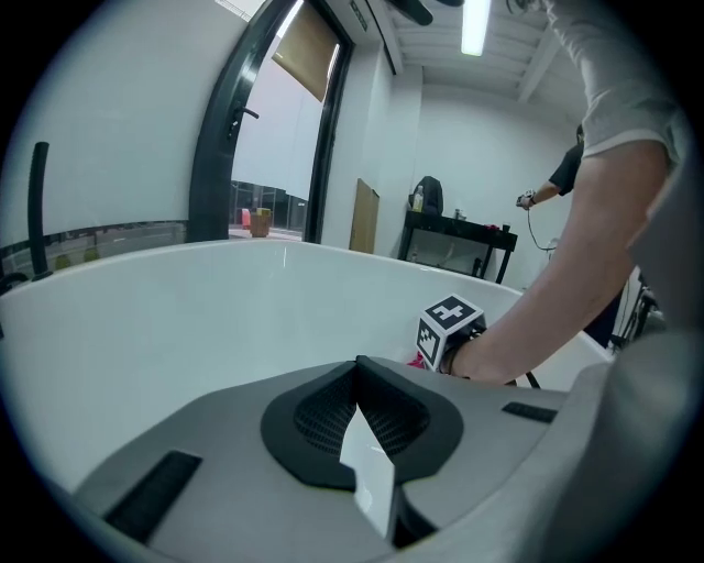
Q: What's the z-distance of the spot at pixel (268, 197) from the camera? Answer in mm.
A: 854mm
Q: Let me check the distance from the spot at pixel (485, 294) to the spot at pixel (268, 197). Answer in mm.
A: 1077mm
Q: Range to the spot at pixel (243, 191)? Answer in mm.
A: 703mm
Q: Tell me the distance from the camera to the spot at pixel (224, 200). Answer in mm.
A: 607mm
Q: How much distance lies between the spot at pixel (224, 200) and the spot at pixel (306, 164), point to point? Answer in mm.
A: 646mm
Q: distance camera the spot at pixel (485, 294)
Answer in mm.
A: 284mm
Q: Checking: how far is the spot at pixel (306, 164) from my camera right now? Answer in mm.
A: 996mm
